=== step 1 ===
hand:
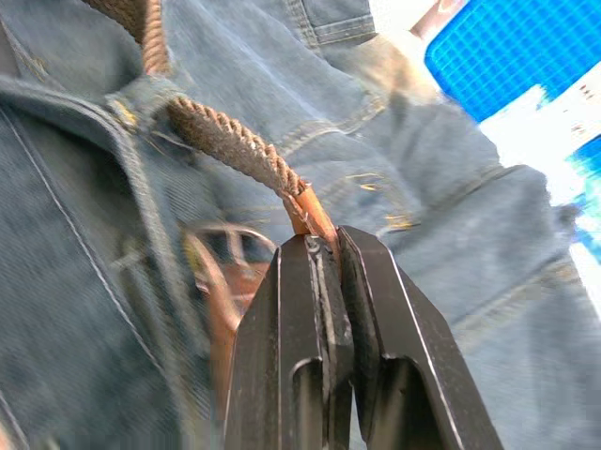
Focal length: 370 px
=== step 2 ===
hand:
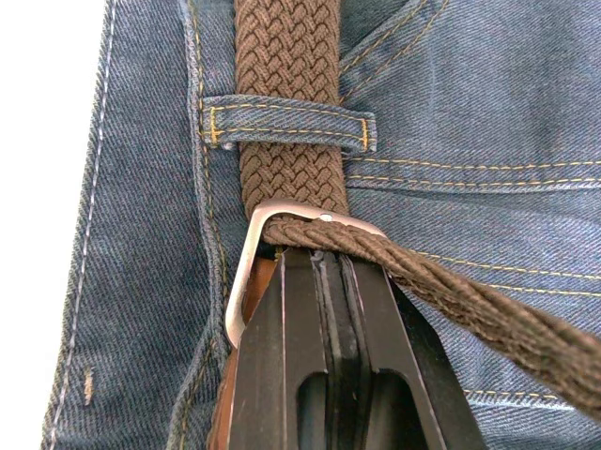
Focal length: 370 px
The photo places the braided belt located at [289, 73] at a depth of 10 cm.
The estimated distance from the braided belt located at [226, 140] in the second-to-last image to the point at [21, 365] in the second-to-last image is 8 cm.
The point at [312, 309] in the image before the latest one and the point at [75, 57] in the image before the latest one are 16 cm apart.
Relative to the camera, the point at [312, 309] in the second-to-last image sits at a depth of 6 cm.
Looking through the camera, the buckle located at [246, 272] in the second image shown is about 9 cm away.
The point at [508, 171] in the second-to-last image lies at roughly 24 cm from the camera.
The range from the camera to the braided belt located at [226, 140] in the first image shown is 11 cm.
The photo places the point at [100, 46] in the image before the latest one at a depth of 17 cm.
